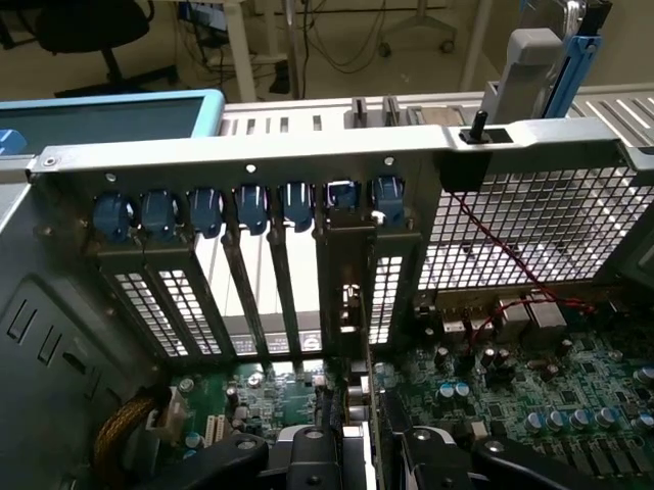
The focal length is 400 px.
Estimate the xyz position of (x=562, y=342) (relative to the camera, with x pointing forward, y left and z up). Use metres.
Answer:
(0.250, -0.148, -0.058)

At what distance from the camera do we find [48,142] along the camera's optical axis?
0.42 m

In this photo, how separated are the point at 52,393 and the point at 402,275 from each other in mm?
156

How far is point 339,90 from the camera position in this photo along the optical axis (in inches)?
89.81

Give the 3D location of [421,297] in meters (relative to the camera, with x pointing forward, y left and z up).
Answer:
(0.249, -0.059, -0.030)

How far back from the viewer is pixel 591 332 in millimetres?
266

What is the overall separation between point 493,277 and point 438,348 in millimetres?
58

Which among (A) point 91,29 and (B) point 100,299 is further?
(A) point 91,29

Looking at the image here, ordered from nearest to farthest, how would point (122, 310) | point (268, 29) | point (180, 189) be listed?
point (180, 189) → point (122, 310) → point (268, 29)

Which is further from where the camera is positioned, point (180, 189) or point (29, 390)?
point (180, 189)

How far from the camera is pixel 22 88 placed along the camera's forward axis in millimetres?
2376

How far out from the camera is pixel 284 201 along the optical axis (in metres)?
0.17

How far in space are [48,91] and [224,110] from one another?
2481mm

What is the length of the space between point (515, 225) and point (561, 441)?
0.12m

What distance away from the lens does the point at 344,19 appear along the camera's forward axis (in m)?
2.99

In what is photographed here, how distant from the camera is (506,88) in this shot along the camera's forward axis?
1.027 feet

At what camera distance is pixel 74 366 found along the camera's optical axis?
167mm
